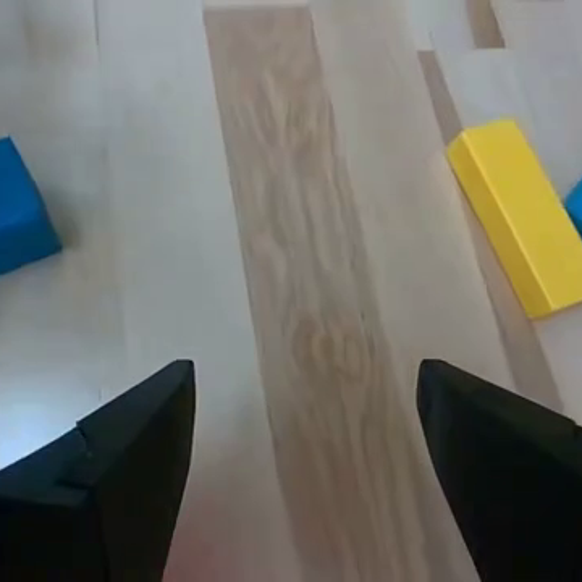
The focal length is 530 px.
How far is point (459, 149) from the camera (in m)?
0.200
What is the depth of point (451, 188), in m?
0.207
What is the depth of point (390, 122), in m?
0.212
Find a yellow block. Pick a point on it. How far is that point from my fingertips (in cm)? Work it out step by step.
Where the fingertips would meet: pixel (307, 387), depth ≈ 11.0 cm
Yellow block: pixel (506, 186), depth ≈ 19.2 cm
Forward = object depth - fingertip depth = 19.2 - 11.0 = 8.2 cm
Right of the fingertips ≈ 8.1 cm
Down from the fingertips ≈ -5.9 cm
Distance = sqrt(forward^2 + right^2 + down^2) = sqrt(8.2^2 + 8.1^2 + (-5.9)^2) = 12.9 cm
